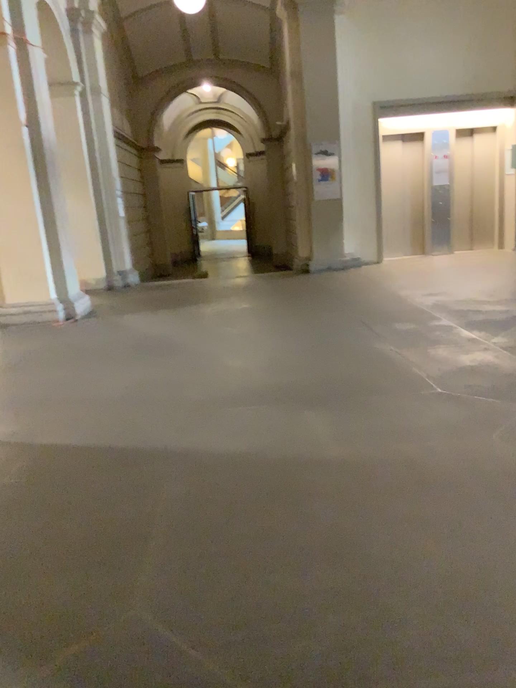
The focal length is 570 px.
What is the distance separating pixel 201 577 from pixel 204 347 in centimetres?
313

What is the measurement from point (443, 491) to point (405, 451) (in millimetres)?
414

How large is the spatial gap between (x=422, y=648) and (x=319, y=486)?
0.96 meters

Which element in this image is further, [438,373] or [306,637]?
[438,373]

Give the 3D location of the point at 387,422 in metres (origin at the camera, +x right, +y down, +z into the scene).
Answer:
(0.71, 0.47, 3.11)

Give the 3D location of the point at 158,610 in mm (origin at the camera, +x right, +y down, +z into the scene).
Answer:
(-308, 857, 1786)

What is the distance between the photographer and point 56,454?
9.96 feet

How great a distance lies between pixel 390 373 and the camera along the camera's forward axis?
390 cm

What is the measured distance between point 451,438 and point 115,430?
1.85m

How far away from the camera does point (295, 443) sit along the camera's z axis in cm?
294

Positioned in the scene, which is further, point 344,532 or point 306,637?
point 344,532

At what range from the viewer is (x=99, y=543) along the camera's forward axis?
85.6 inches

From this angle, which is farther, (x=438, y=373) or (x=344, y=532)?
(x=438, y=373)

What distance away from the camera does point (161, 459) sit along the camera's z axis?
2.88 meters

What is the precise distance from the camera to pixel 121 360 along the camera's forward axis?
4.75 m

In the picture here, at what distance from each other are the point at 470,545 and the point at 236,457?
4.02 ft

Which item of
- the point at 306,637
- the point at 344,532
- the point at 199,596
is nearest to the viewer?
the point at 306,637

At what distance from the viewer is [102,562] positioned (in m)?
2.06

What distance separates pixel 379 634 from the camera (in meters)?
1.62

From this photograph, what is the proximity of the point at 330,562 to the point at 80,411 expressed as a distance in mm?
2221

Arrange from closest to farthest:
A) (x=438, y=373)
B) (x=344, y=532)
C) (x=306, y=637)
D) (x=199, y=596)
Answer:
(x=306, y=637)
(x=199, y=596)
(x=344, y=532)
(x=438, y=373)

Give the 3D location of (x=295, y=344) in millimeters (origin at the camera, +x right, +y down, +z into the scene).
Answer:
(328, 64, 4820)

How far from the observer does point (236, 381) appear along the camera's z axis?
13.1 feet
